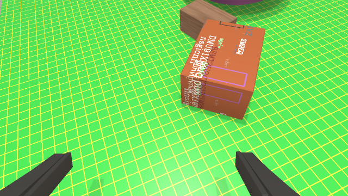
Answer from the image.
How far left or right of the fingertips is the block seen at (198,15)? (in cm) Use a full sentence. Relative to the jaws, the side-to-side position of the block seen at (198,15) is 4.3 centimeters to the right.
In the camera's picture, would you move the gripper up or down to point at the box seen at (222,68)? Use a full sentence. In the gripper's camera frame, the direction toward the box seen at (222,68) is up.
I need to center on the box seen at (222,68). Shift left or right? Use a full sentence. Measured against the claw, the box seen at (222,68) lies right.
